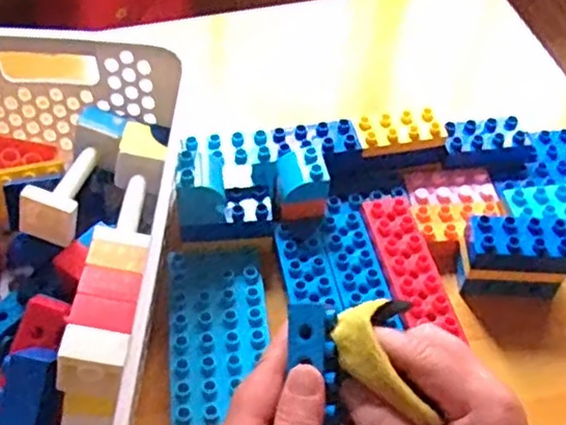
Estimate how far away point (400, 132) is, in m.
0.512
